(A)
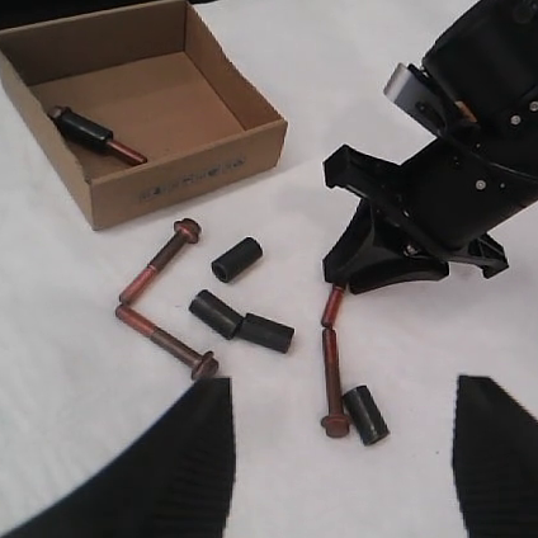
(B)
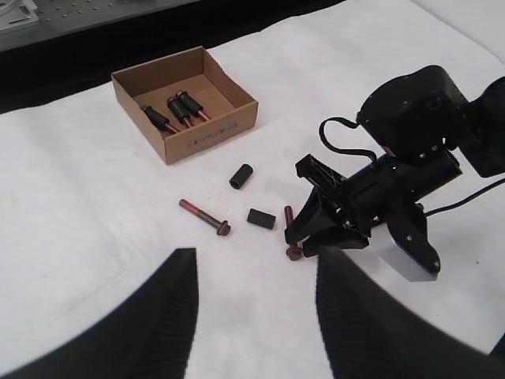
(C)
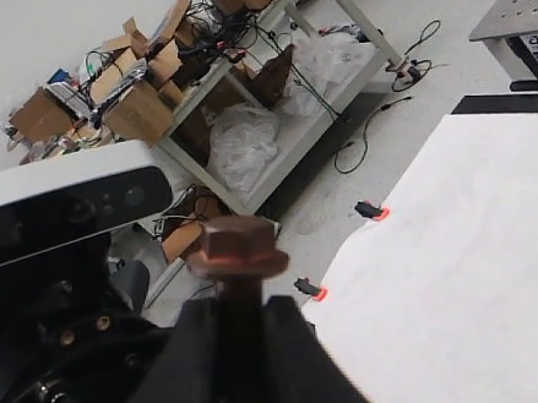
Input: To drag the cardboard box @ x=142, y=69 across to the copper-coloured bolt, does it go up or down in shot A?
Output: Down
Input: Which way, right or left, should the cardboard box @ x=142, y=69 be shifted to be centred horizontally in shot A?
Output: Right
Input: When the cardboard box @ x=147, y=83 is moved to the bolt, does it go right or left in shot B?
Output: Right
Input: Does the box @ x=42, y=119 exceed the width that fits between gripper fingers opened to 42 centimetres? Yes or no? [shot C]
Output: No
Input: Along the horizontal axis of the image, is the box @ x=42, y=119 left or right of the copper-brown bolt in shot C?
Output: Left
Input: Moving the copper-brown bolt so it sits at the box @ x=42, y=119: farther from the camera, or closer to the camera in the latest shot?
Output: Farther
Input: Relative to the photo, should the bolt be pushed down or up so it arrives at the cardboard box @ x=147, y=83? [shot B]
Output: Up
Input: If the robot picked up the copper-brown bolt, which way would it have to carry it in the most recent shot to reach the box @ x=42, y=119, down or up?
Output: Up
